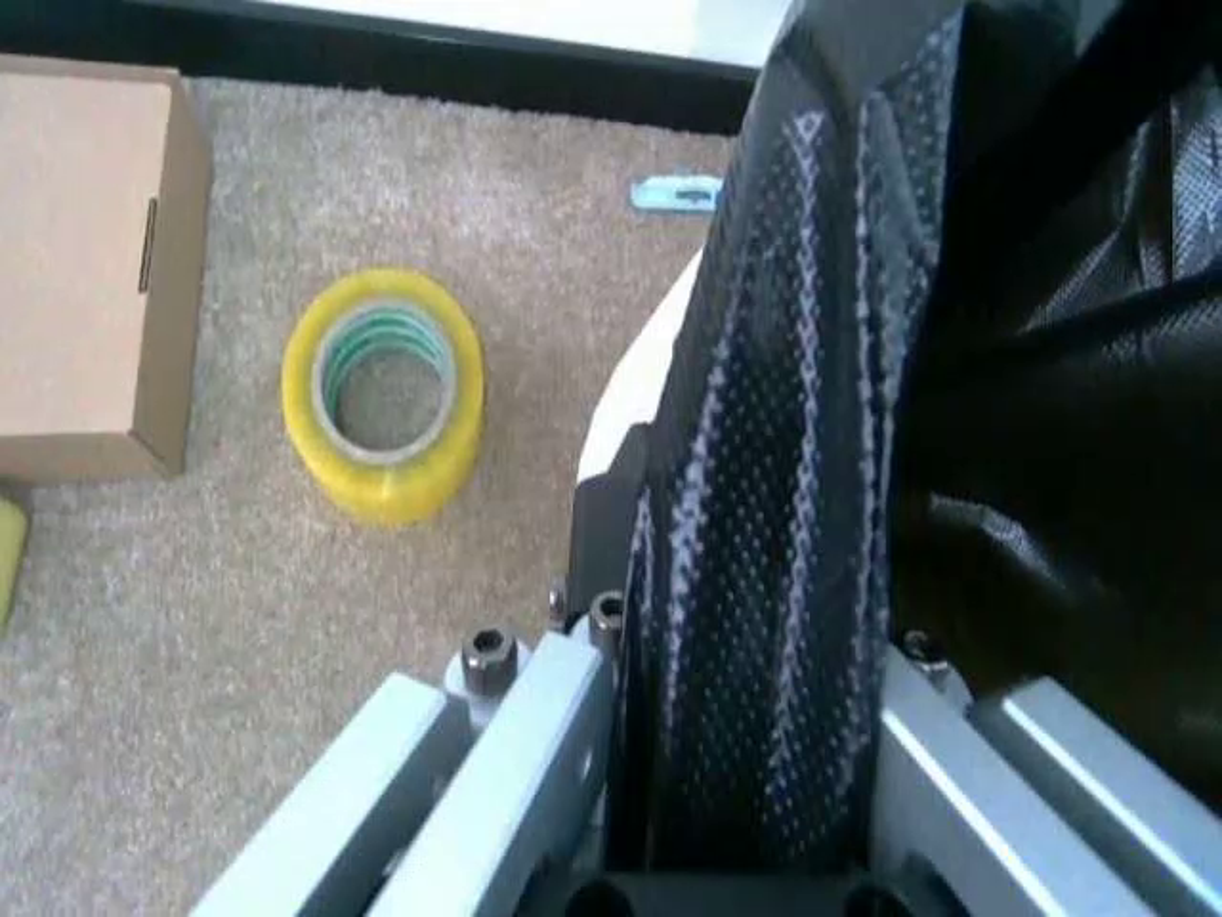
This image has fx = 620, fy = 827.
The yellow tape roll — how wide is it in reality? A rough figure will do. -> 5 inches
What's the camera depth reading for the yellow tape roll? A rough figure will do. -> 16 inches
